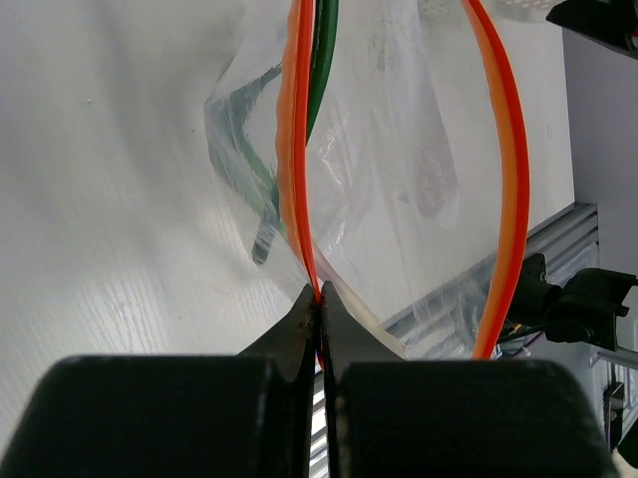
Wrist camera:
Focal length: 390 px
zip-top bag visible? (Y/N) Y
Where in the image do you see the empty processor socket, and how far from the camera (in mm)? I can't see the empty processor socket here.
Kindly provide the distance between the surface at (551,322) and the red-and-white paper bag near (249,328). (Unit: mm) The camera can't see the red-and-white paper bag from here.
